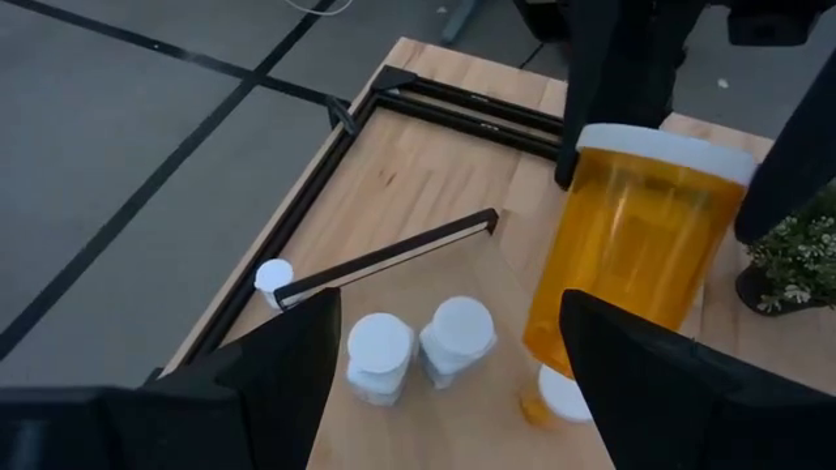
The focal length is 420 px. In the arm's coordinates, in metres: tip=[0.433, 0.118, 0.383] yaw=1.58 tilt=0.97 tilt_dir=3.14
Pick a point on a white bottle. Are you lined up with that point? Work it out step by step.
White bottle: at (457, 337)
Going straight down, the gripper lands at: (429, 458)
Offset right in the image ~ 0.014 m
Offset up in the image ~ 0.054 m
Image right, in the arm's axes = (cos(yaw), sin(yaw)) = (cos(1.58), sin(1.58)) = (-0.009, 1.000)
Image up, in the arm's axes = (-sin(yaw), cos(yaw)) = (-1.000, -0.009)
Move = offset right * image right + offset up * image up = 0.014 * (-0.009, 1.000) + 0.054 * (-1.000, -0.009) = (-0.054, 0.014) m
Target = tip + move = (0.433, 0.118) + (-0.054, 0.014) = (0.379, 0.132) m
Distance to move = sqrt((-0.054)**2 + 0.014**2) = 0.056 m
Lined up (within 0.02 m)? 0.056 >= 0.02, so no
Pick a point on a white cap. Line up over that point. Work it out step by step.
White cap: at (724, 162)
Going straight down, the gripper lands at: (429, 458)
Offset right in the image ~ 0.058 m
Offset up in the image ~ 0.022 m
Image right, in the arm's axes = (cos(yaw), sin(yaw)) = (cos(1.58), sin(1.58)) = (-0.009, 1.000)
Image up, in the arm's axes = (-sin(yaw), cos(yaw)) = (-1.000, -0.009)
Move = offset right * image right + offset up * image up = 0.058 * (-0.009, 1.000) + 0.022 * (-1.000, -0.009) = (-0.023, 0.058) m
Target = tip + move = (0.433, 0.118) + (-0.023, 0.058) = (0.410, 0.176) m
Distance to move = sqrt((-0.023)**2 + 0.058**2) = 0.062 m
Lined up before moving (within 0.02 m)? 0.062 >= 0.02, so no
